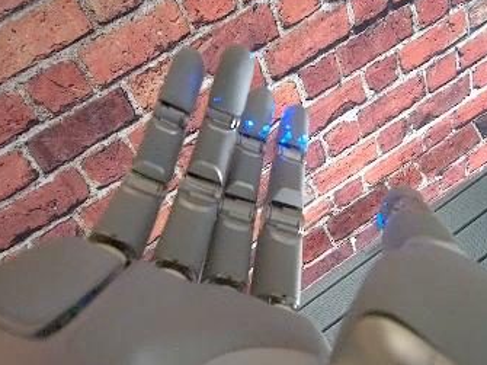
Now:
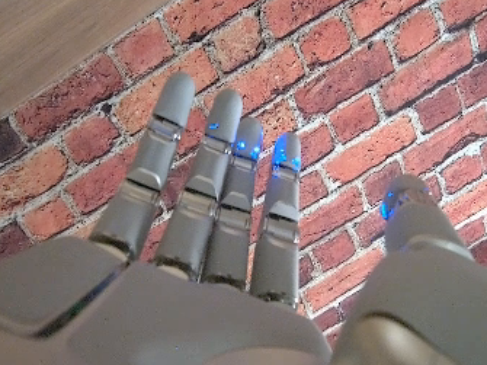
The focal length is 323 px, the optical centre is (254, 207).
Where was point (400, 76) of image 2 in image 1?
[285, 42]
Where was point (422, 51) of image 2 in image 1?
[304, 19]
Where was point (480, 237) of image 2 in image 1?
[358, 195]
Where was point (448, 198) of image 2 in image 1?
[331, 160]
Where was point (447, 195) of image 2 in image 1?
[330, 158]
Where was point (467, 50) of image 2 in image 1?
[345, 21]
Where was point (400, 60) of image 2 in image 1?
[284, 25]
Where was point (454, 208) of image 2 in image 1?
[336, 169]
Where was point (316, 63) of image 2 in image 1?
[200, 21]
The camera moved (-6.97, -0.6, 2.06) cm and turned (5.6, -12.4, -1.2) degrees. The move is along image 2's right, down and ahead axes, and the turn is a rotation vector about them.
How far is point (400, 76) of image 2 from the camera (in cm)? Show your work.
In image 1: (285, 42)
Lens distortion: small, but non-square pixels can throw off triangulation
Depth by eye ~ 58.7 cm
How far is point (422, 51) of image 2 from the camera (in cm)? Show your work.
In image 1: (304, 19)
Lens distortion: small, but non-square pixels can throw off triangulation
Depth by eye ~ 58.2 cm
